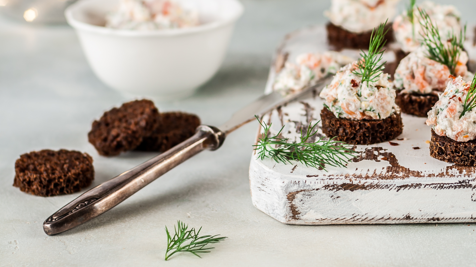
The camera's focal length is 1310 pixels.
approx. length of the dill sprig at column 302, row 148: 2 inches.
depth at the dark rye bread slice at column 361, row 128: 26 inches.
